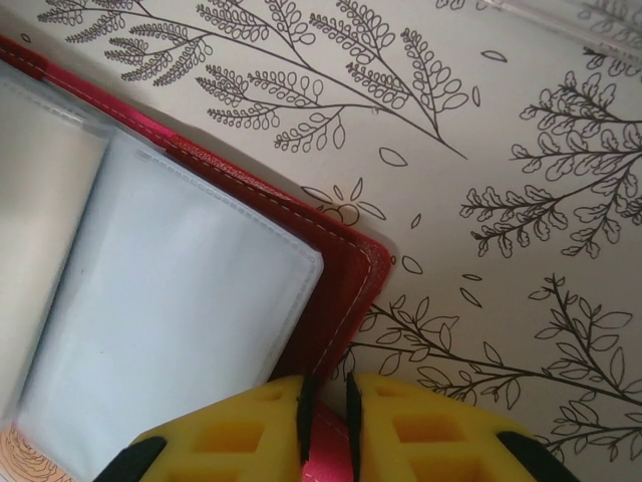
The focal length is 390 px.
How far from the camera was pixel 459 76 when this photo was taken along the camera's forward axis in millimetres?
78

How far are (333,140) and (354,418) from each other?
2.37 inches

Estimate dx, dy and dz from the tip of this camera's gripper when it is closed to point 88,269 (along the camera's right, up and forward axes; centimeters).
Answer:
(-6.0, 2.8, 0.4)

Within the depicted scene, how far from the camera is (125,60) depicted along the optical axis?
0.316 feet

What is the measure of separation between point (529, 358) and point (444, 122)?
0.053 m

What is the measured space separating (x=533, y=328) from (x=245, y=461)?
62 mm

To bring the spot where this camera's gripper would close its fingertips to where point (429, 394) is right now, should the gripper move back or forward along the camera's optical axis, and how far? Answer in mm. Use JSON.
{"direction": "back", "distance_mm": 17}

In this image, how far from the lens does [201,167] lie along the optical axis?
0.093 metres

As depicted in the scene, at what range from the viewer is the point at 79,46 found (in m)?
0.099

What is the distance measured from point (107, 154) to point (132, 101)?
0.015 metres

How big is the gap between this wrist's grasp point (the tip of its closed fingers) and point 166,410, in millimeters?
41

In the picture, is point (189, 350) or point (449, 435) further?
point (189, 350)

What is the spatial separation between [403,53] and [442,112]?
0.048 ft

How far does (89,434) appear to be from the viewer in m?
0.104

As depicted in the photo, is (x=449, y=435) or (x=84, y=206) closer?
(x=449, y=435)

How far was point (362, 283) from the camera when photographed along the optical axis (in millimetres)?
89

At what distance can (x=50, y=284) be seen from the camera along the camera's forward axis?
9.9cm

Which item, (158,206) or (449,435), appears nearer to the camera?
(449,435)

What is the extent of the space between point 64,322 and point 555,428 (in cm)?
12.1

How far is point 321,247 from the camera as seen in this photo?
0.292ft

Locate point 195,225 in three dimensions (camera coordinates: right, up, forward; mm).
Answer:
(-29, 3, 88)

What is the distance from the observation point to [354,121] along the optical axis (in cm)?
8.5

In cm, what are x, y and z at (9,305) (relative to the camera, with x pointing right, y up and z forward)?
(-8.0, -1.7, 9.9)

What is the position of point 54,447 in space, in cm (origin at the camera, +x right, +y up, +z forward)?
(-7.7, -5.9, 11.0)

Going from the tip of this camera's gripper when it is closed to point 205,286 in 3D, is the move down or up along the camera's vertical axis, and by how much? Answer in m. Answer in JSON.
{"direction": "up", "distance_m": 0.025}
